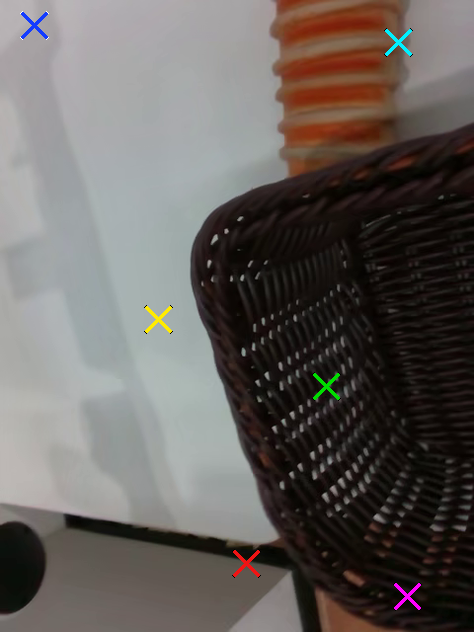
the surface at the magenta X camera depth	27 centimetres
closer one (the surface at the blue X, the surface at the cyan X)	the surface at the cyan X
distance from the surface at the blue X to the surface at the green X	36 centimetres
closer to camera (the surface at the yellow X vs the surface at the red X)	the surface at the yellow X
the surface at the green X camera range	30 centimetres
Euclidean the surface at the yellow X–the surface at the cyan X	24 centimetres
